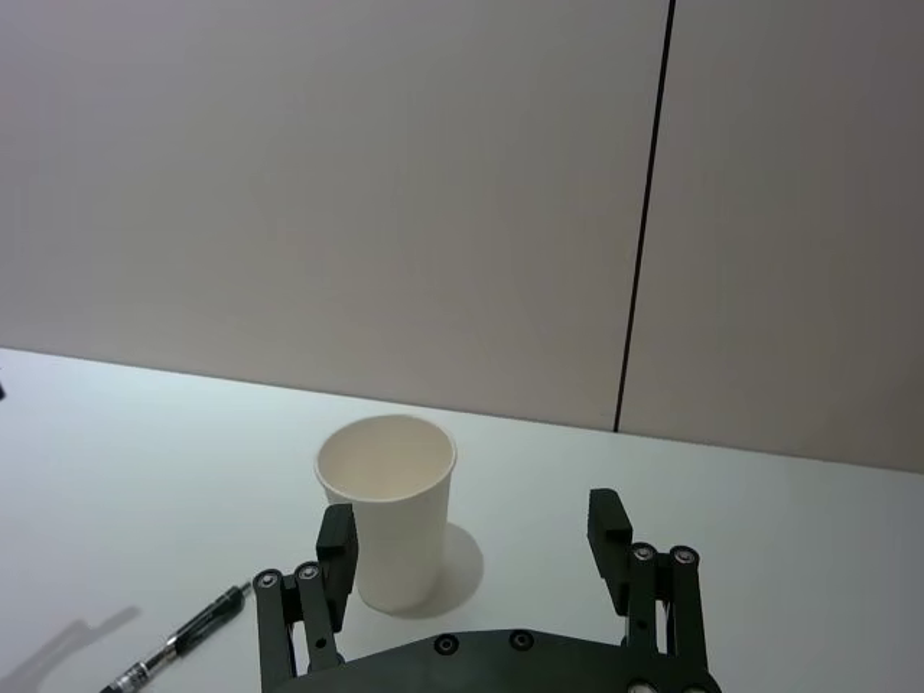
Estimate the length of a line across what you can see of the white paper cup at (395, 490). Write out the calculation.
Actual size ≈ 13.0 cm
Edge pixels: (370, 419), (432, 590)
Size in pixels = √((432 − 370)² + (590 − 419)²) = 182 px
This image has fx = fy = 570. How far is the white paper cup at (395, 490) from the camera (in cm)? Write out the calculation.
Depth = focal length × actual size / size in pixels = 570 × 13.0 / 182 = 40.7 cm
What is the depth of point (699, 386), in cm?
52.1
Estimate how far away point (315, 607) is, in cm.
13.4
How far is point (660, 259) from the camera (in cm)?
47.7
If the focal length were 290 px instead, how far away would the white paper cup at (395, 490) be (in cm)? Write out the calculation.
Depth = focal length × actual size / size in pixels = 290 × 13.0 / 182 = 20.7 cm
